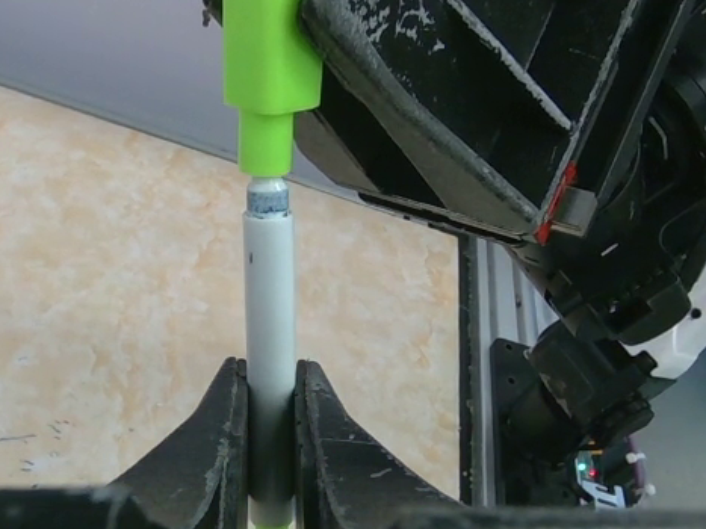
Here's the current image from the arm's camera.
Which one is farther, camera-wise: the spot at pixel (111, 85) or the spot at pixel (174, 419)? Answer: The spot at pixel (111, 85)
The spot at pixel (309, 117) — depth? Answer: ~5.4 inches
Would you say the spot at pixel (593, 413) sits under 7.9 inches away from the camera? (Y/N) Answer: N
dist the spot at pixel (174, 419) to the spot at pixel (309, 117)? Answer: ~15.3 inches
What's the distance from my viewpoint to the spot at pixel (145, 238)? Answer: ~23.2 inches
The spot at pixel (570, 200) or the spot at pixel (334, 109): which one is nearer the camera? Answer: The spot at pixel (334, 109)
